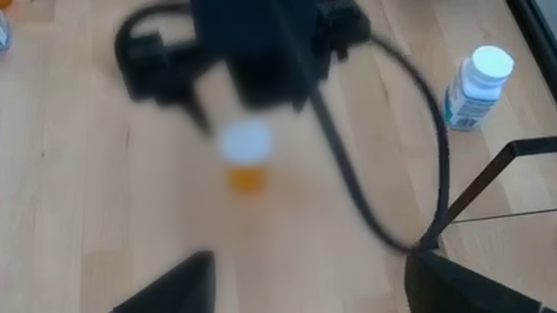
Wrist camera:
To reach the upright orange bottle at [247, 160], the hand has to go left.
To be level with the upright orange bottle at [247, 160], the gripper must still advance 285 mm.
